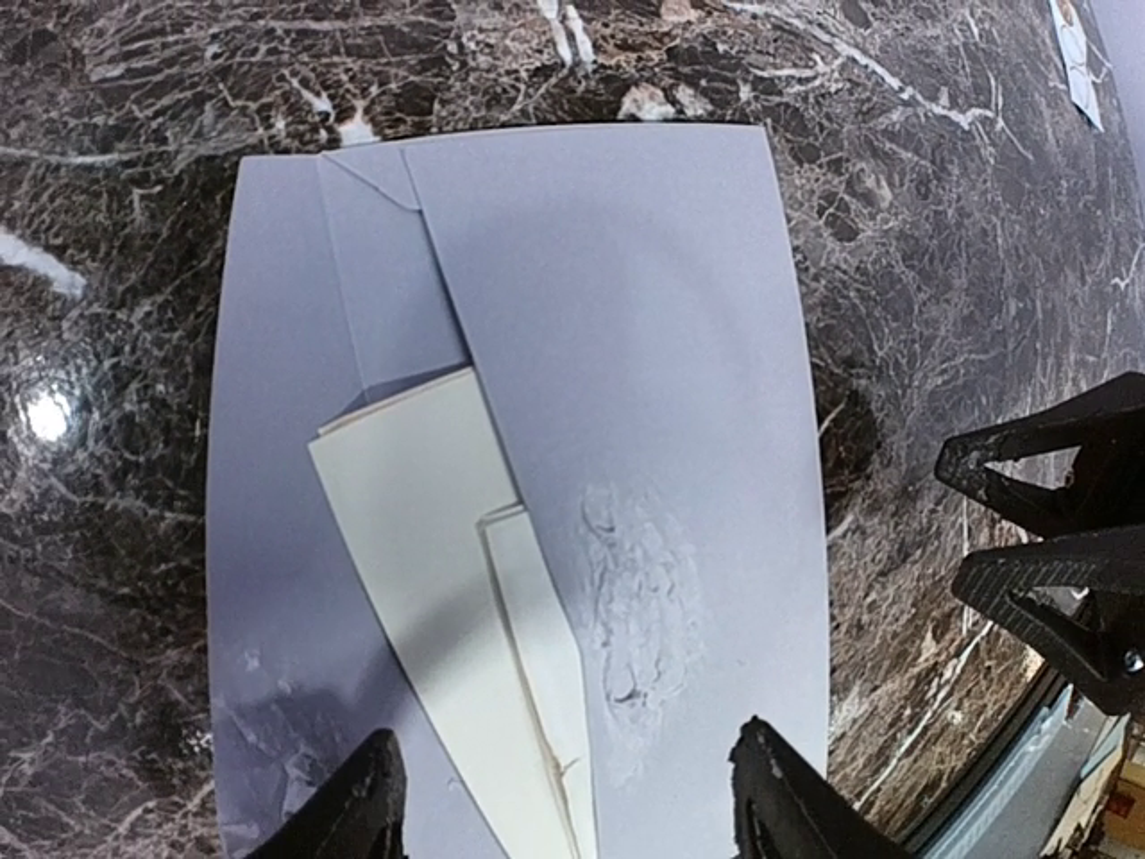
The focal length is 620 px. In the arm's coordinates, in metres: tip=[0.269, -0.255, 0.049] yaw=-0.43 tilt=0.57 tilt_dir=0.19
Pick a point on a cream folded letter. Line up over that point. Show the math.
Cream folded letter: pixel (430, 555)
Spot straight below the gripper: (496, 674)
Offset right in the picture: about -0.013 m
Offset up in the picture: about 0.028 m
Picture right, in the arm's axes = (cos(yaw), sin(yaw)) = (cos(-0.43), sin(-0.43)) = (0.909, -0.417)
Picture up, in the arm's axes = (-sin(yaw), cos(yaw)) = (0.417, 0.909)
Move = offset right * picture right + offset up * picture up = -0.013 * (0.909, -0.417) + 0.028 * (0.417, 0.909) = (0.000, 0.031) m
Target = tip + move = (0.269, -0.255) + (0.000, 0.031) = (0.269, -0.224) m
Length of the move = sqrt(0.000^2 + 0.031^2) = 0.031 m
Lined up already (within 0.02 m)? 0.031 >= 0.02, so no
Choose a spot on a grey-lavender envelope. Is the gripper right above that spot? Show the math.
Grey-lavender envelope: pixel (627, 305)
Spot straight below the gripper: (496, 674)
Offset right in the picture: about 0.032 m
Offset up in the picture: about 0.076 m
Picture right, in the arm's axes = (cos(yaw), sin(yaw)) = (cos(-0.43), sin(-0.43)) = (0.909, -0.417)
Picture up, in the arm's axes = (-sin(yaw), cos(yaw)) = (0.417, 0.909)
Move = offset right * picture right + offset up * picture up = 0.032 * (0.909, -0.417) + 0.076 * (0.417, 0.909) = (0.061, 0.056) m
Target = tip + move = (0.269, -0.255) + (0.061, 0.056) = (0.330, -0.199) m
Length of the move = sqrt(0.061^2 + 0.056^2) = 0.083 m
Lined up (within 0.02 m)? 0.083 >= 0.02, so no
